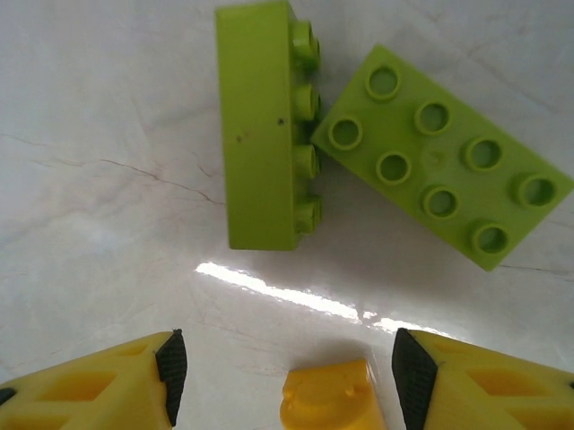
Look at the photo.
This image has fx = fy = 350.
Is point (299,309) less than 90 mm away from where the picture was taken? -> no
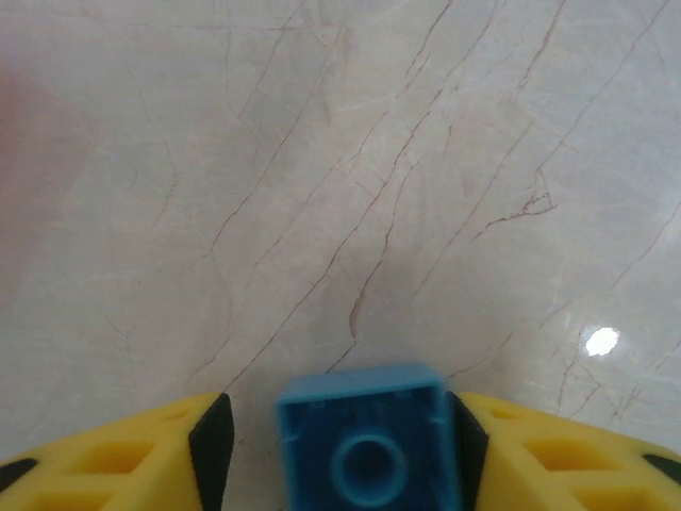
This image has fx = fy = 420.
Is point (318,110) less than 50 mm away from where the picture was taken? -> no
